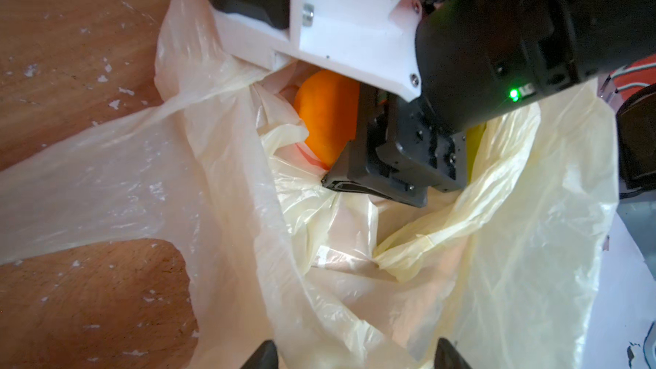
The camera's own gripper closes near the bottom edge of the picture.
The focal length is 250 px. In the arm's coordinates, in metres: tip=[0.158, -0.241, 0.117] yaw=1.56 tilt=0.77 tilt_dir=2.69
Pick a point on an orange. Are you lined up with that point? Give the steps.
Orange: pixel (326, 118)
Where the gripper would land if it went straight down: (298, 312)
Error right in the image ≈ 0.004 m
Error up in the image ≈ 0.125 m
Image right, in the arm's axes = (cos(yaw), sin(yaw)) = (cos(1.56), sin(1.56)) = (0.011, 1.000)
Image up, in the arm's axes = (-sin(yaw), cos(yaw)) = (-1.000, 0.011)
Move = error right × image right + error up × image up = 0.004 × (0.011, 1.000) + 0.125 × (-1.000, 0.011) = (-0.125, 0.005) m
New position = tip + move = (0.158, -0.241) + (-0.125, 0.005) = (0.033, -0.236) m
Distance to move = √((-0.125)² + 0.005²) = 0.125 m
Lined up (within 0.02 m)? 0.125 ≥ 0.02, so no
